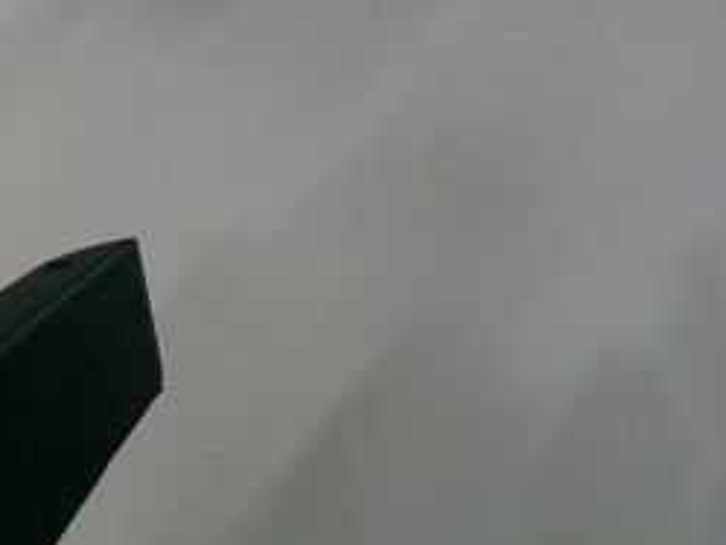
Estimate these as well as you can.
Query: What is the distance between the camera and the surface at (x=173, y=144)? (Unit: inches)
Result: Roughly 6.9 inches from the viewpoint.
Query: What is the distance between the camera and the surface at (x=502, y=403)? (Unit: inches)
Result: Roughly 4.8 inches from the viewpoint.
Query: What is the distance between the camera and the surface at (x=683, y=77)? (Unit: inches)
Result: Roughly 5.4 inches from the viewpoint.
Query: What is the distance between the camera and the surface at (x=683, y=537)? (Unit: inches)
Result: Roughly 4.1 inches from the viewpoint.
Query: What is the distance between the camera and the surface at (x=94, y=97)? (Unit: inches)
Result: Roughly 7.5 inches from the viewpoint.
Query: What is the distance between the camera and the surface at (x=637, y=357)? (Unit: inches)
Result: Roughly 4.6 inches from the viewpoint.
